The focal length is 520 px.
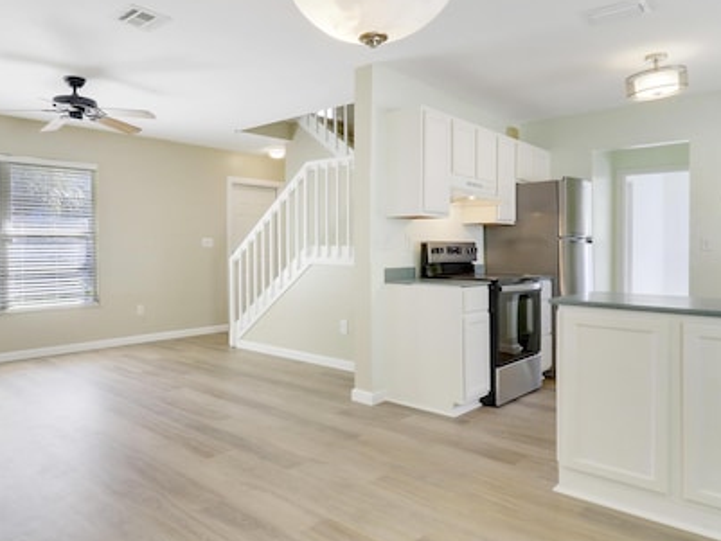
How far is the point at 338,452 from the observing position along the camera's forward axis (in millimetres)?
3011

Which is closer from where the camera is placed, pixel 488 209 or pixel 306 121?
pixel 488 209

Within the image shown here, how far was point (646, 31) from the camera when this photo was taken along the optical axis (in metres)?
3.53

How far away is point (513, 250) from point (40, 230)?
495 centimetres

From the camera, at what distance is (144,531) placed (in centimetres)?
207

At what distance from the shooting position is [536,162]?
5415 millimetres

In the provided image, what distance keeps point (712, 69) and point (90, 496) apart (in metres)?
5.06

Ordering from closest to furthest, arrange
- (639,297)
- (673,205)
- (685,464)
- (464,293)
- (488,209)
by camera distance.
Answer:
1. (685,464)
2. (639,297)
3. (464,293)
4. (488,209)
5. (673,205)

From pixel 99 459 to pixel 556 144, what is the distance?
5.05 meters

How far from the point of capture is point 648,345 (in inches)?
94.7

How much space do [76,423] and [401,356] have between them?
2346 mm

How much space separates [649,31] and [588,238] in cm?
216

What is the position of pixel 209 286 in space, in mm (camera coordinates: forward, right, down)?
(6985, -2101, 223)

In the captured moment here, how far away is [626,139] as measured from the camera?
523 centimetres

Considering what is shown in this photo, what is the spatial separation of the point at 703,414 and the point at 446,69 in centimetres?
287

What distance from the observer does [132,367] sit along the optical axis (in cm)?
489

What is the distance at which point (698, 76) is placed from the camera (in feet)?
14.6

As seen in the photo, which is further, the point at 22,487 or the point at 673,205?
the point at 673,205

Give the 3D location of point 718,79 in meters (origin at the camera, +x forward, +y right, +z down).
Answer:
(4.55, 2.81, -1.52)

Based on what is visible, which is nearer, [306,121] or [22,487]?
[22,487]

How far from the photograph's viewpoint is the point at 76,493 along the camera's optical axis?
2359mm

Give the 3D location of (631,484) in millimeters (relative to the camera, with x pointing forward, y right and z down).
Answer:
(2452, 1171, 941)

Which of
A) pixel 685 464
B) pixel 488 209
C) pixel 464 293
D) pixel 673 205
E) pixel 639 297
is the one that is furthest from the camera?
pixel 673 205
